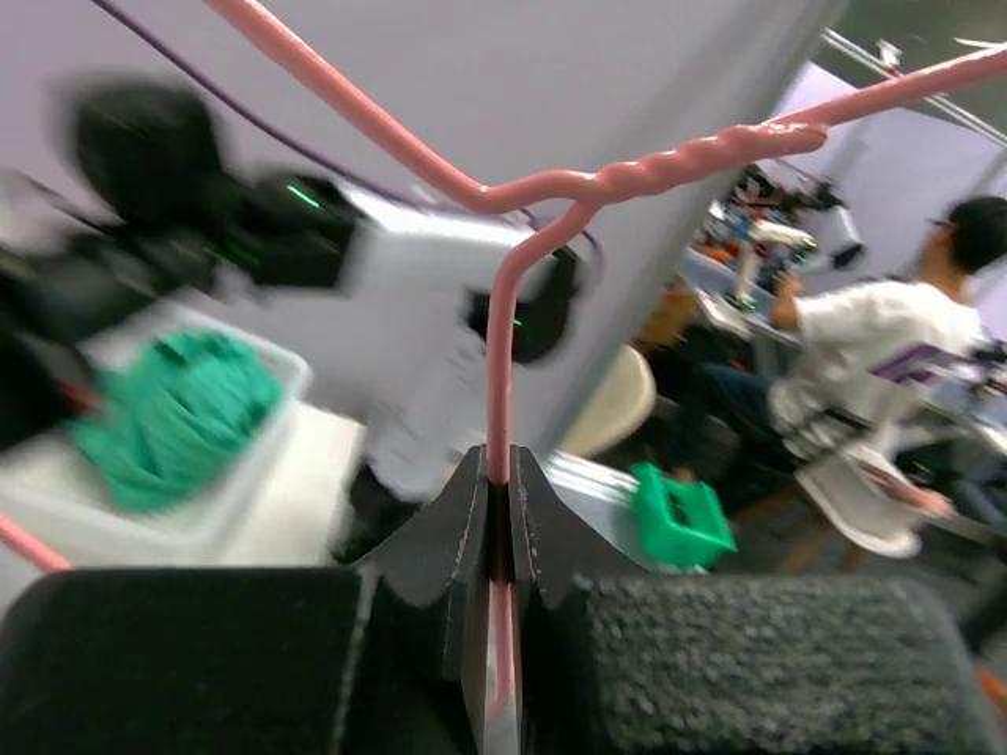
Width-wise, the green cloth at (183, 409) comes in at 21.1 cm.
